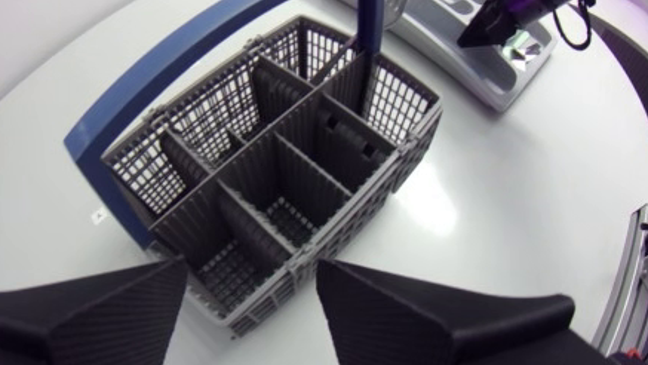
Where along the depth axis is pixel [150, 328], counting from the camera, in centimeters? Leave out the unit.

7.3

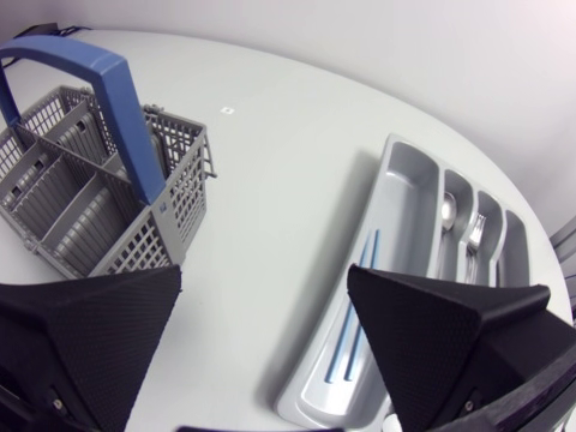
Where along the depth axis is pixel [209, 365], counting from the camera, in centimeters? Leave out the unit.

20.7

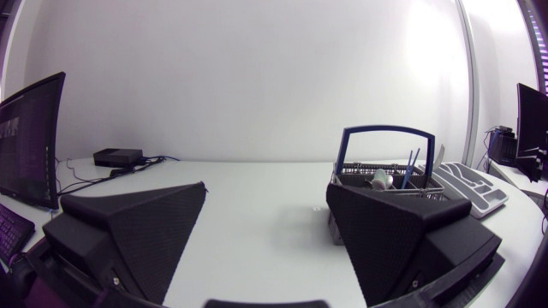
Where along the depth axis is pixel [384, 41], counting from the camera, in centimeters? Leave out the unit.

72.5

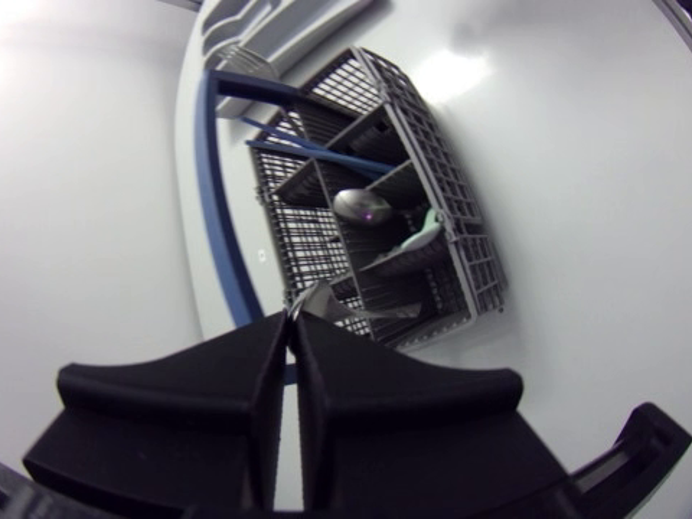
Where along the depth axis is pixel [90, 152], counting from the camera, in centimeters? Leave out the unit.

54.3

